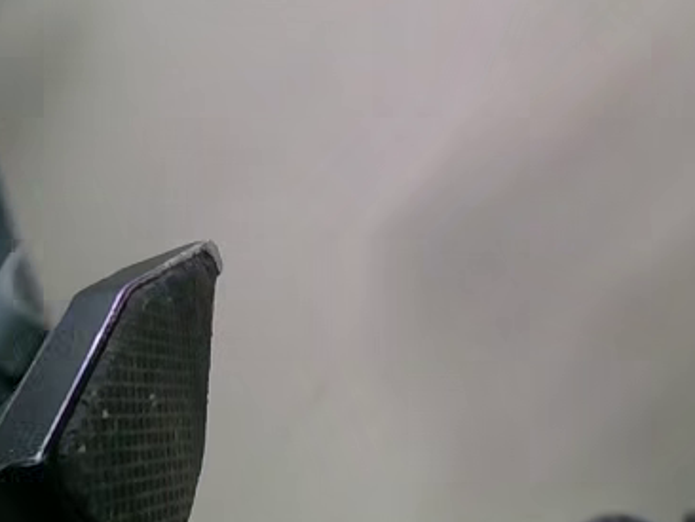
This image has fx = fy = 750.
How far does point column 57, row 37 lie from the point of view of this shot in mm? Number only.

237

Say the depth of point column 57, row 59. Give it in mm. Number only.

232

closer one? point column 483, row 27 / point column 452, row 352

point column 452, row 352

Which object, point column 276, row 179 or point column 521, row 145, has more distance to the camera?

point column 276, row 179

